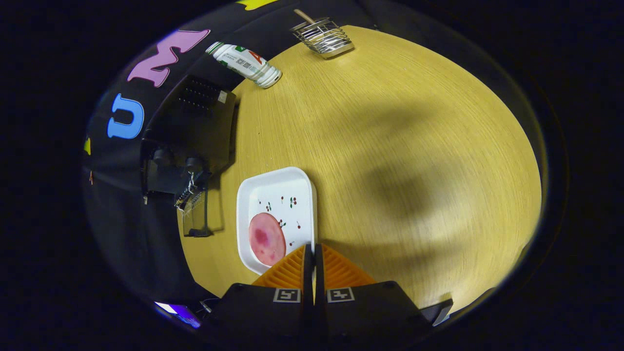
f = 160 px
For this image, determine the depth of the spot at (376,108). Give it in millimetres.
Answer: About 160 millimetres.
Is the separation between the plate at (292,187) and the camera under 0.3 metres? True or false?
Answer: True
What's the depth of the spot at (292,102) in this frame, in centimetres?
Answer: Maybe 23.7 centimetres.
